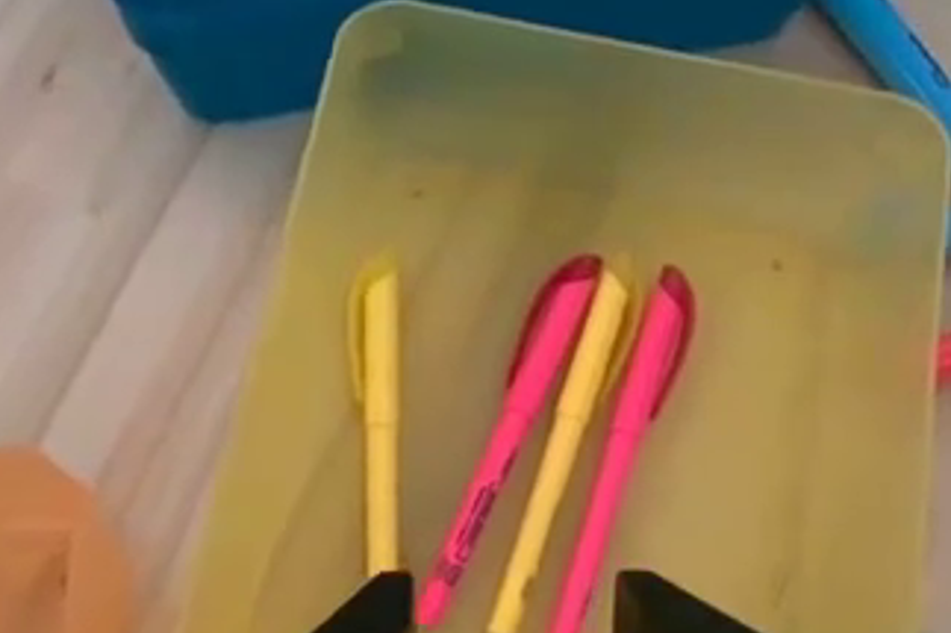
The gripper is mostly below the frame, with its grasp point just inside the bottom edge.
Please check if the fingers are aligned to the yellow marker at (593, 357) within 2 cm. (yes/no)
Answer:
no
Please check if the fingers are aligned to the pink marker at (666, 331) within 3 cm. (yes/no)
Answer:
no
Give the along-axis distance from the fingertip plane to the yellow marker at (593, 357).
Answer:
The yellow marker at (593, 357): 213 mm.
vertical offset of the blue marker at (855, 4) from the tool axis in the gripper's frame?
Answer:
In the tool frame, the vertical correction needed to align with the blue marker at (855, 4) is 94 mm up.
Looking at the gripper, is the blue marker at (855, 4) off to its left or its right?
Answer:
Hmm, right.
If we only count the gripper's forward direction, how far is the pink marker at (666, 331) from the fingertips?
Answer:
The pink marker at (666, 331) is 219 mm ahead.
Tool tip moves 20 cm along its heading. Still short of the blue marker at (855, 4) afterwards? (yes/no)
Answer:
yes
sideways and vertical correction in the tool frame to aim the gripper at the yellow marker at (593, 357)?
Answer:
The gripper should go 42 mm right and 22 mm down.
